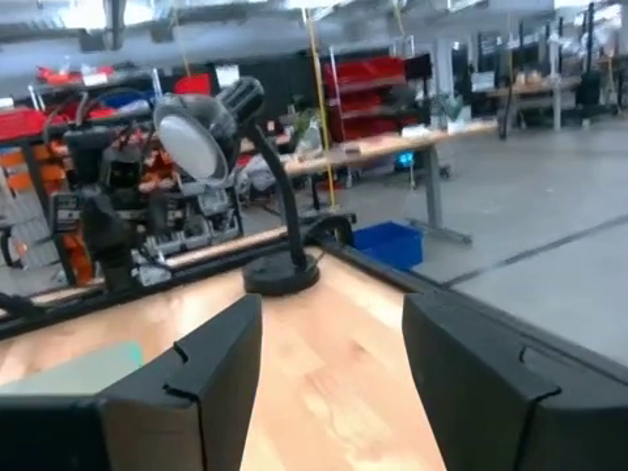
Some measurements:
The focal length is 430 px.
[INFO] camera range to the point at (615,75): 5.42 m.
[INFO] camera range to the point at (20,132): 2.16 m.
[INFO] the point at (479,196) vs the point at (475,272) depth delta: 1.38 m.
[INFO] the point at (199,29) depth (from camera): 4.72 m.
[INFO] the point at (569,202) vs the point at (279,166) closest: The point at (279,166).
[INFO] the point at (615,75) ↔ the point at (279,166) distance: 6.36 m.
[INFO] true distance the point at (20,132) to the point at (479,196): 3.52 m.
